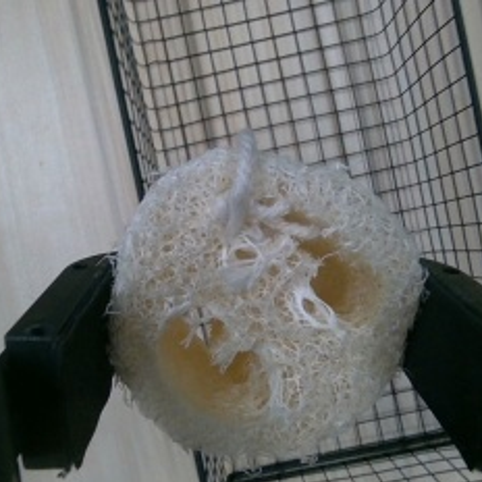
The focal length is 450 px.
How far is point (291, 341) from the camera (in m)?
0.071
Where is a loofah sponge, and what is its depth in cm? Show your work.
Location: (266, 287)
Edges: (203, 450), (312, 169)
Span in the image = sqrt((312 - 203)**2 + (450 - 169)**2) = 301 px
Real span ~ 5.0 cm
Depth = focal length * real span / span in the image = 450 * 5.0 / 301 = 7.5 cm
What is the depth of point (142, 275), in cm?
7.1
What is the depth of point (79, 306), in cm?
7.5
